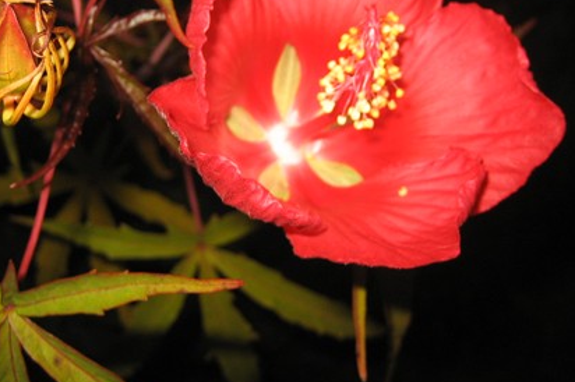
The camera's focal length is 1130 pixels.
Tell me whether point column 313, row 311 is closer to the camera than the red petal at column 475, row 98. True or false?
false
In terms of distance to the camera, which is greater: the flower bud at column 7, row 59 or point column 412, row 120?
Point column 412, row 120 sits farther back.
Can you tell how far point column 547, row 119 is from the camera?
14.7 in.
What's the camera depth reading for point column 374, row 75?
Depth: 15.2 in.
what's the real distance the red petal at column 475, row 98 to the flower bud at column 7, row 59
They're about 6.6 in apart.
